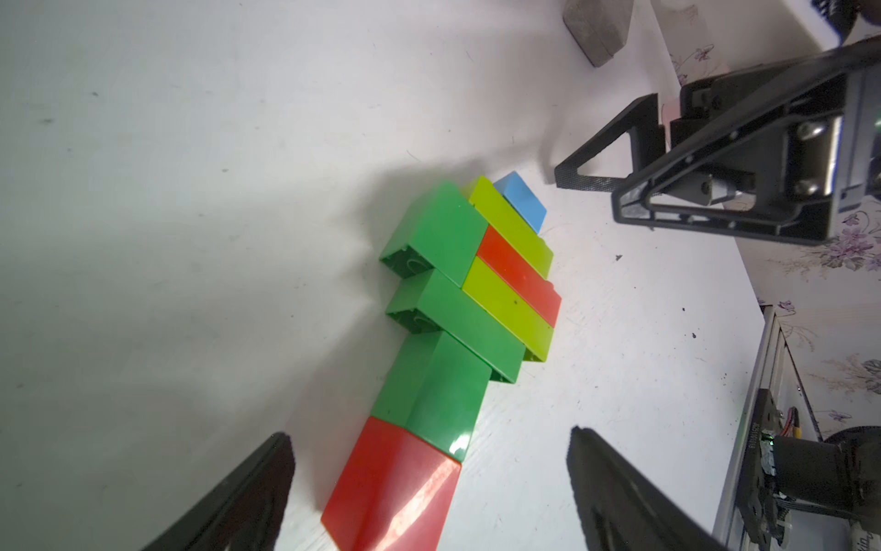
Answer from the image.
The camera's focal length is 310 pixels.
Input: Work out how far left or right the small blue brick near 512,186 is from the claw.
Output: right: 4.3 centimeters
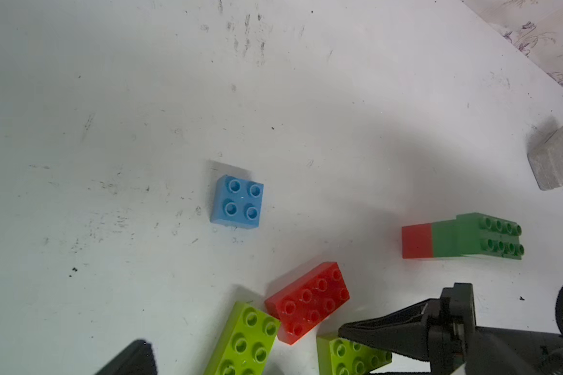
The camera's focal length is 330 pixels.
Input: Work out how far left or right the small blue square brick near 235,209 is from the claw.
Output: left: 5.7 centimeters
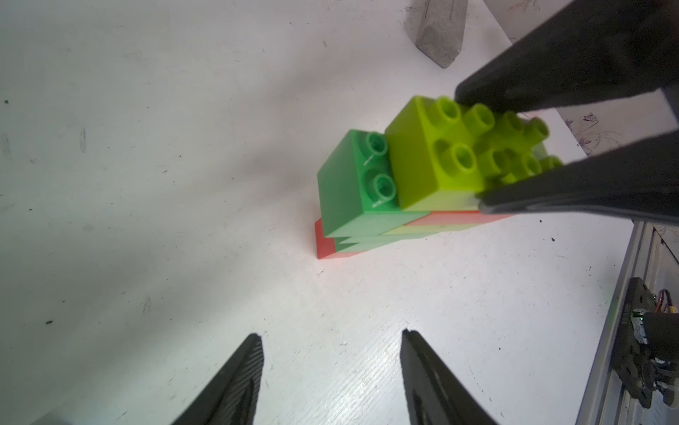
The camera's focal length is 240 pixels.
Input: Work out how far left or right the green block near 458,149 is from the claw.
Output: right: 3.9 centimeters
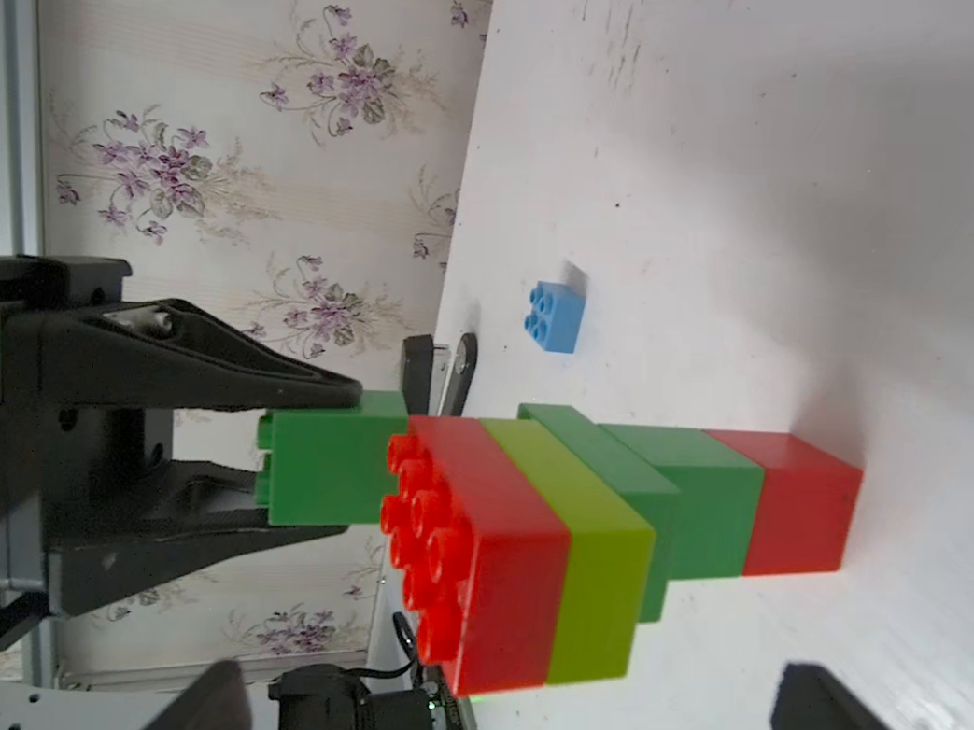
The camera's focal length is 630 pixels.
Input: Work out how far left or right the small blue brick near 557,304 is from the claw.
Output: right: 2.7 centimeters
